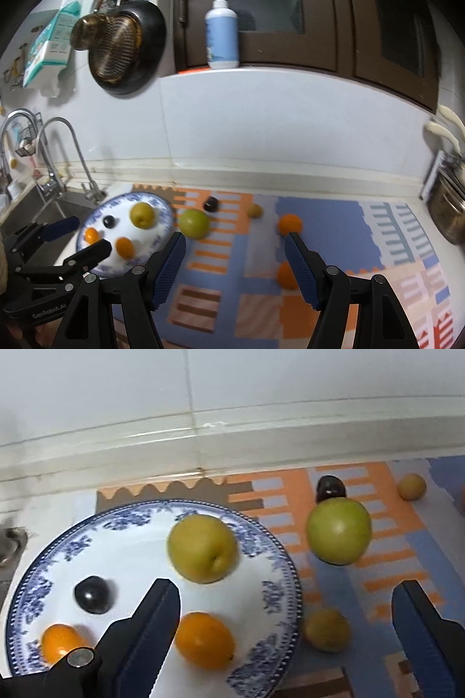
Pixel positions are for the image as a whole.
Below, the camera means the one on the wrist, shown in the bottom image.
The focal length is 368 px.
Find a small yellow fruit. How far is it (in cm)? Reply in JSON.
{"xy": [325, 629], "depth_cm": 20.3}
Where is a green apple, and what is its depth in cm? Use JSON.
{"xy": [338, 531], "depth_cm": 25.2}
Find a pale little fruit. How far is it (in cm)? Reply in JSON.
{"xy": [411, 487], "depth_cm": 32.7}
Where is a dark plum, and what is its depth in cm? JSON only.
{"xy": [91, 594], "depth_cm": 21.8}
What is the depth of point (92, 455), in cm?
33.8
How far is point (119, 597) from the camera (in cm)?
24.0
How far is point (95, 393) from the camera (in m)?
0.316
